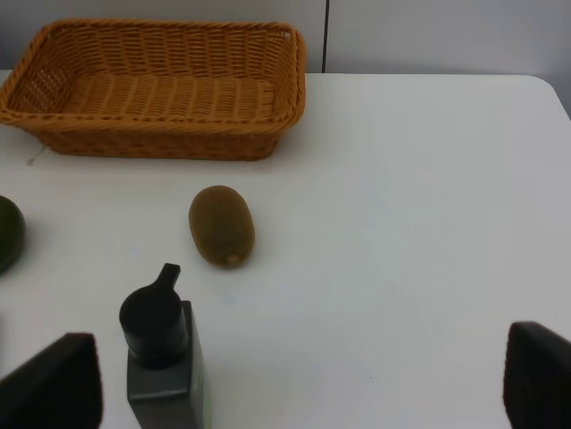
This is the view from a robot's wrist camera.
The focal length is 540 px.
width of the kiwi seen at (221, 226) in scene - 2.1 inches.
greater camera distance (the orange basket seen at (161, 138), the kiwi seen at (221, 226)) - The orange basket.
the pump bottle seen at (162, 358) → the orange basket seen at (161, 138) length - 11.6 inches.
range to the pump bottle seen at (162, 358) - 10.9 inches.
